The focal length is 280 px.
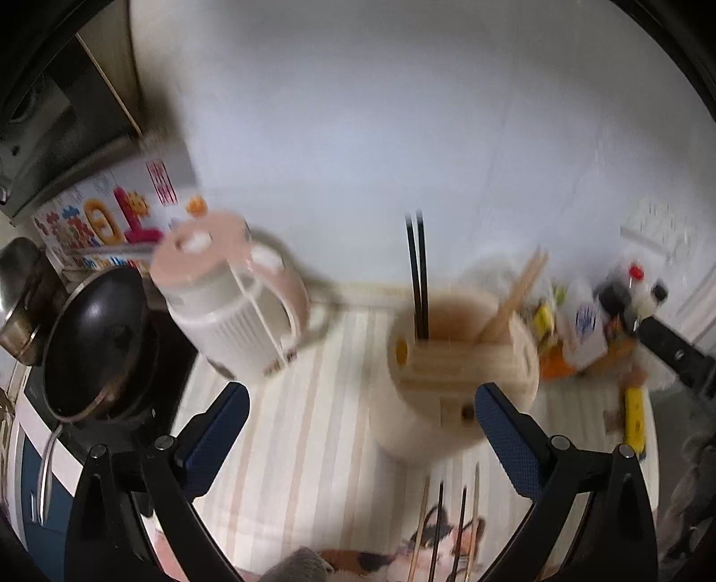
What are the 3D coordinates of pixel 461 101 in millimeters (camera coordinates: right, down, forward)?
(103, -210, 212)

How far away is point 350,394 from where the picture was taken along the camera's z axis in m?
0.396

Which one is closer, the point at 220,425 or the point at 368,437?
the point at 220,425

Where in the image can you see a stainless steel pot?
[20, 300]

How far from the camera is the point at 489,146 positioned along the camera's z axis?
0.247 meters

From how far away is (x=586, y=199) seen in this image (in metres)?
0.264

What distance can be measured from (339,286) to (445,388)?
304mm

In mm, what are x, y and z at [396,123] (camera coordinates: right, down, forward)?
(37, -194, 245)

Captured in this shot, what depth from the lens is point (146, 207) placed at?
0.345m

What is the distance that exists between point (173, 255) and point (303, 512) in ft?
1.176

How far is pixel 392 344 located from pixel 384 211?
0.639 feet

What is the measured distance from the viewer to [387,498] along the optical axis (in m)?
0.301

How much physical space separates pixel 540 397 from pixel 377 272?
0.358 meters

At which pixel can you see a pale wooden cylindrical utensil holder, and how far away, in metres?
(457, 381), 0.201 metres

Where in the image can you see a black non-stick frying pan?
(96, 340)

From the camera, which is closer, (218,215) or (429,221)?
(218,215)

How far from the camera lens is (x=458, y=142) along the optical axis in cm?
25.1

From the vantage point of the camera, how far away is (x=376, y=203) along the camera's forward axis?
1.093 feet

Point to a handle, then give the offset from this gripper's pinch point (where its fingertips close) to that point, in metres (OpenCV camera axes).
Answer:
(291, 293), offset (-0.070, -0.047, 0.141)

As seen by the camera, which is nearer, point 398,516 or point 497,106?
point 497,106

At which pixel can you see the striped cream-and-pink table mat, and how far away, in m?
(304, 403), 0.385 m

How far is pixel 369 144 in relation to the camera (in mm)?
270
